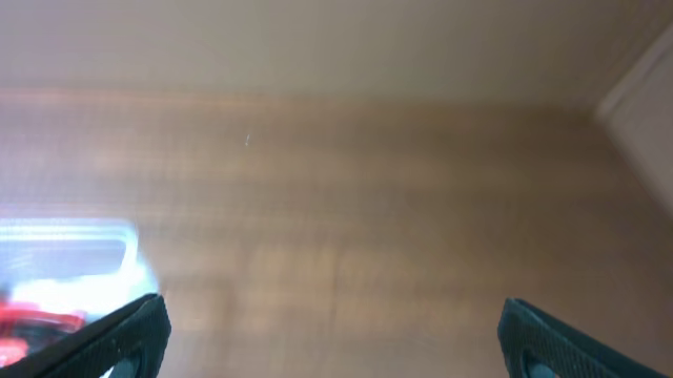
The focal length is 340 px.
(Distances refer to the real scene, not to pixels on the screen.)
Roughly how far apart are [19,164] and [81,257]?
195 mm

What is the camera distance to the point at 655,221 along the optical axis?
1.541 ft

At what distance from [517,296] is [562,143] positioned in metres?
0.311

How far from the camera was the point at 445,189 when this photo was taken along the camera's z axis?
1.571ft

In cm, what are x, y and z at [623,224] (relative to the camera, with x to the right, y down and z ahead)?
(39.6, 5.0, 46.2)

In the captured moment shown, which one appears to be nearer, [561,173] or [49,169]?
[49,169]

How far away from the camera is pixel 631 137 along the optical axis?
1.865 ft

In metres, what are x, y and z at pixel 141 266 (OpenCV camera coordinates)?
(-0.214, 0.088, 0.378)

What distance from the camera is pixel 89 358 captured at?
66 millimetres

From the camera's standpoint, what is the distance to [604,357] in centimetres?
6.2

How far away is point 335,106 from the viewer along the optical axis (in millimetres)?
576

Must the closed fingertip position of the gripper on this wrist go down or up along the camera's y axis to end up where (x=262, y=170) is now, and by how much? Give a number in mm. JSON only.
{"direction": "up", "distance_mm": 59}

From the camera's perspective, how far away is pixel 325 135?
530 mm

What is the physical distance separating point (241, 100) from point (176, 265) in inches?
11.84

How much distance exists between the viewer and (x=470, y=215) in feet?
1.485

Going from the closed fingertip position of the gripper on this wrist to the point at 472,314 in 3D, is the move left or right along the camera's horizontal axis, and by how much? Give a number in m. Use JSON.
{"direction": "right", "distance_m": 0.152}

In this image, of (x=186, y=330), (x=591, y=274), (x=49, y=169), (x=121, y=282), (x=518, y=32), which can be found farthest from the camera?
(x=518, y=32)

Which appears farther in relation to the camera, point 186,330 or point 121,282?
point 121,282

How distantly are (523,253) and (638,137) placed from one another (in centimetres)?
34.4

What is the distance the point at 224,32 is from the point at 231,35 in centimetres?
1.1

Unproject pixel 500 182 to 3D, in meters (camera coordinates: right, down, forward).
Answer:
(0.243, -0.008, 0.495)

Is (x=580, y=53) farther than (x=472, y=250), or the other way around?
(x=580, y=53)

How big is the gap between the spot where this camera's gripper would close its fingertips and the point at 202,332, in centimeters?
29.8

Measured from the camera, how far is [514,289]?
392mm

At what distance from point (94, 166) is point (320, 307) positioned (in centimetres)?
36.3

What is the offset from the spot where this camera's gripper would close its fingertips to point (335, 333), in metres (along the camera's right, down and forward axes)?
(0.003, 0.114, 0.253)

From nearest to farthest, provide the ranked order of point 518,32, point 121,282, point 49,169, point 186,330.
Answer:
point 186,330
point 121,282
point 49,169
point 518,32
